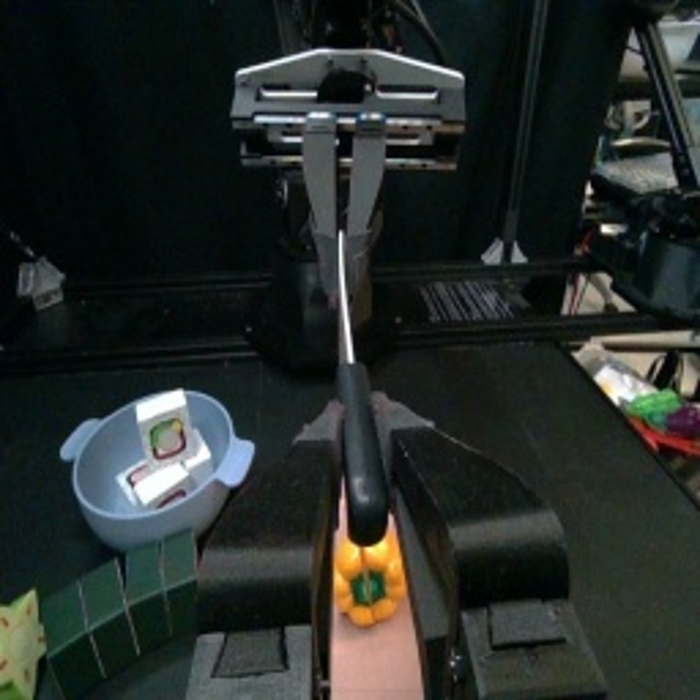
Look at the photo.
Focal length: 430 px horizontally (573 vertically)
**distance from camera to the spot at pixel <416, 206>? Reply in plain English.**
The z-distance from the camera to the spot at pixel <416, 206> is 0.706 metres.

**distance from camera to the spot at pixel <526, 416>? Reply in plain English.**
The z-distance from the camera to the spot at pixel <526, 416> is 0.444 metres.

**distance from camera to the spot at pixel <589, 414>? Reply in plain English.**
The z-distance from the camera to the spot at pixel <589, 414> is 0.450 metres.

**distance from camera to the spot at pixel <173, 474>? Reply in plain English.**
The z-distance from the camera to the spot at pixel <173, 474> is 0.302 metres.

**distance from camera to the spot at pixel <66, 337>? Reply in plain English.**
The z-distance from the camera to the spot at pixel <66, 337> is 0.532 metres.

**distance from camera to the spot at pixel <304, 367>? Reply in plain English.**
The z-distance from the camera to the spot at pixel <304, 367> is 0.479 metres.

